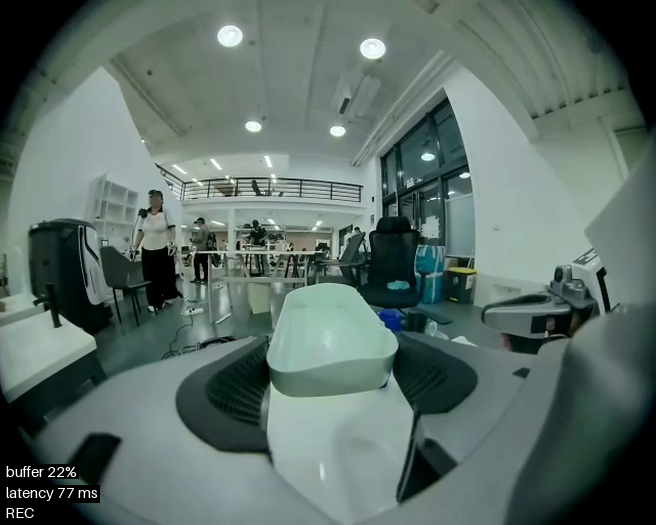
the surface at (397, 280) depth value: 4.2 feet
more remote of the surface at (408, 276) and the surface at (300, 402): the surface at (408, 276)
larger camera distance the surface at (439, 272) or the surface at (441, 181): the surface at (441, 181)
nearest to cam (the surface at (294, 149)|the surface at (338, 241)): the surface at (294, 149)
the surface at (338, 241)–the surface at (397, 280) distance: 19.6 feet
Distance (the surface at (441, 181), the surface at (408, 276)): 9.4 feet
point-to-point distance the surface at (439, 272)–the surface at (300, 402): 8.2 feet
